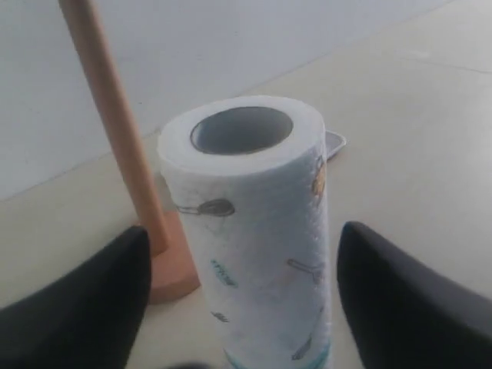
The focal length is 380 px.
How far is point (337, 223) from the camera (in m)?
0.464
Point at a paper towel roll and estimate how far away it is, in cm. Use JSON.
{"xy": [243, 159], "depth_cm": 16.2}
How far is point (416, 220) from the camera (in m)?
0.454
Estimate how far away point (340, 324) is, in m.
0.353
